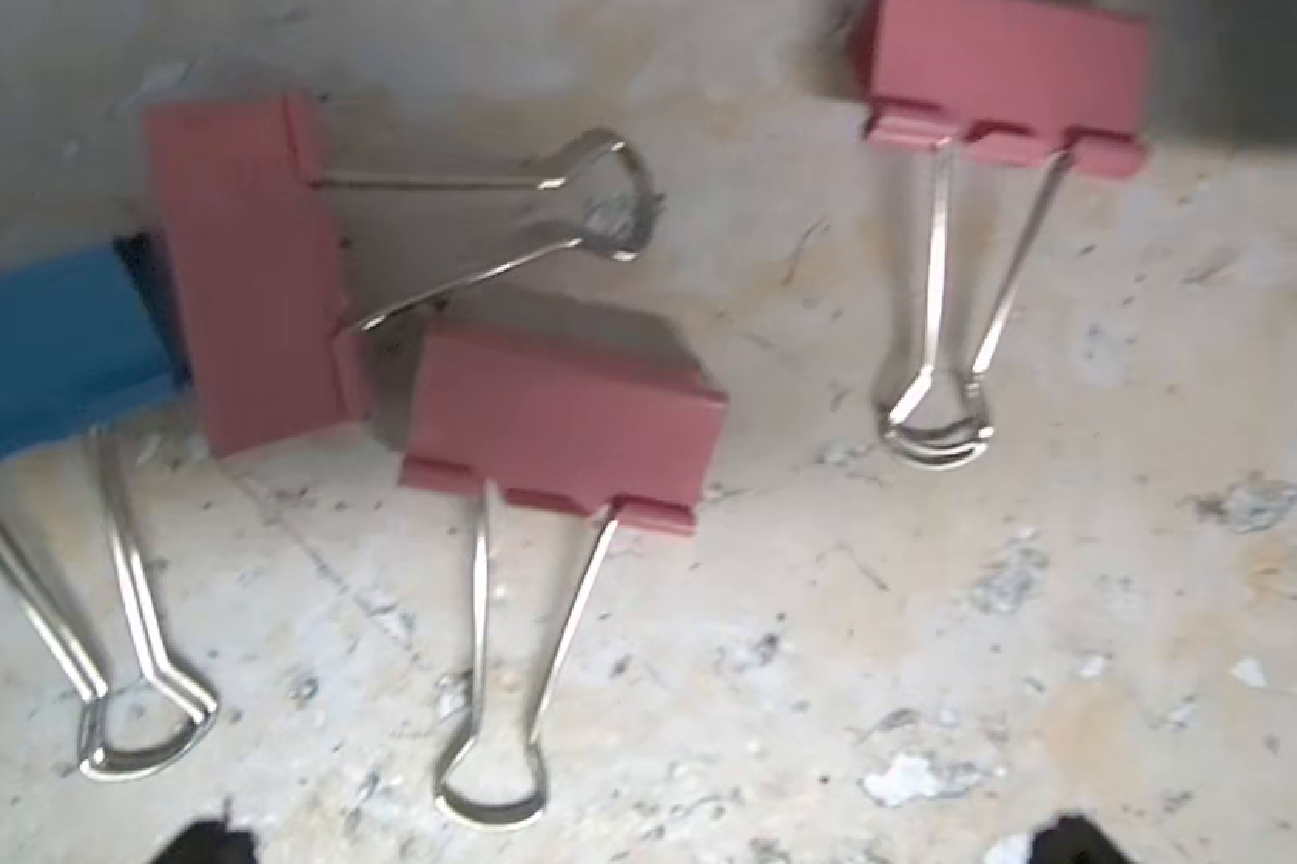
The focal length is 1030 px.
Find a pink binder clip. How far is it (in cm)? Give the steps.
Position in the image: (566, 428)
Edges: (483, 829), (580, 349)
Size in the image = sqrt((580 - 483)**2 + (829 - 349)**2) = 490 px
Actual size ~ 8.2 cm
Distance = focal length * actual size / size in the image = 1030 * 8.2 / 490 = 17.2 cm
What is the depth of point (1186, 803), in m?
0.20
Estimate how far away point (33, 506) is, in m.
0.17
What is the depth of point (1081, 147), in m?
0.18
